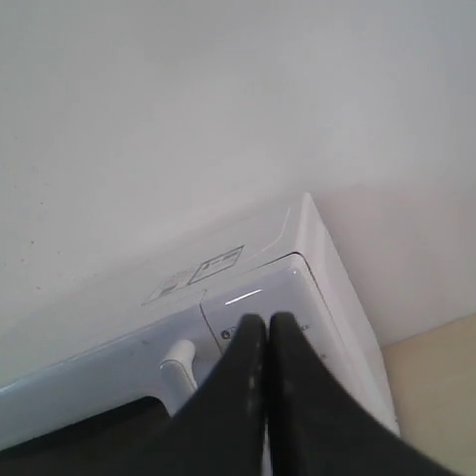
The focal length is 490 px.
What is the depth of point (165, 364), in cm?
33.8
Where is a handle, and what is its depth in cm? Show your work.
Position in the image: (177, 372)
Opposite edges: (163, 378), (194, 376)
Apparent size = sqrt((194 - 163)**2 + (378 - 376)**2) = 31 px
Real size ~ 2.1 cm
Distance from the camera = focal length * real size / apparent size = 490 * 2.1 / 31 = 33.2 cm
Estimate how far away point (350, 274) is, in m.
0.695
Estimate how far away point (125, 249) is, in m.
0.722
